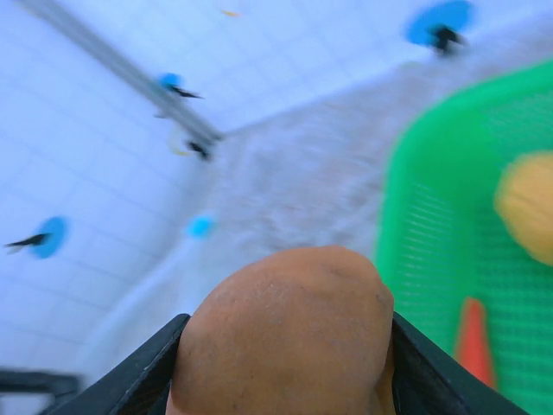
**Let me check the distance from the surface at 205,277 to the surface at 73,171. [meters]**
0.348

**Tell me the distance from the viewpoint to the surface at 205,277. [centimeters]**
56.4

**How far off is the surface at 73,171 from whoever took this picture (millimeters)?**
654

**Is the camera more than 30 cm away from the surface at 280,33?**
yes

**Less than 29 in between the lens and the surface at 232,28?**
yes

